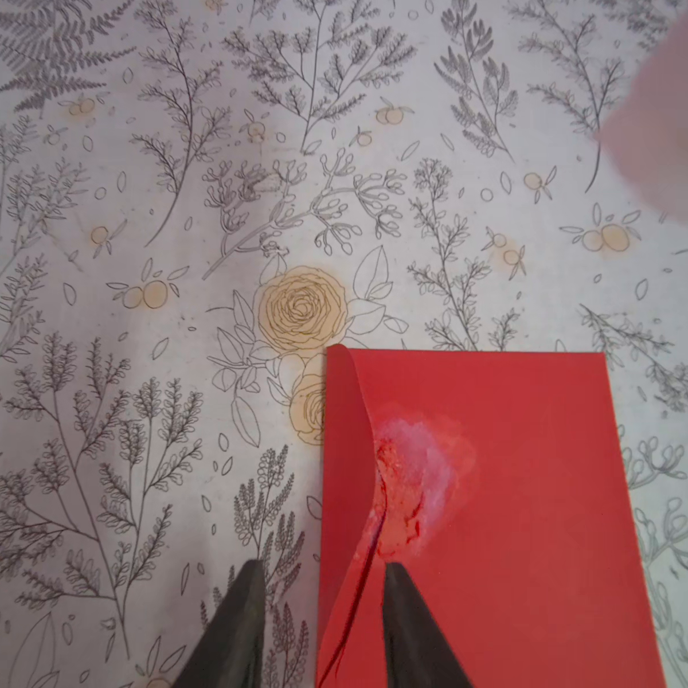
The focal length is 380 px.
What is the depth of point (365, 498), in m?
0.12
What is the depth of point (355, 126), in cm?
18.5
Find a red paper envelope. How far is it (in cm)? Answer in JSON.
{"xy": [474, 479], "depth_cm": 13.6}
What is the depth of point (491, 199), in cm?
17.1
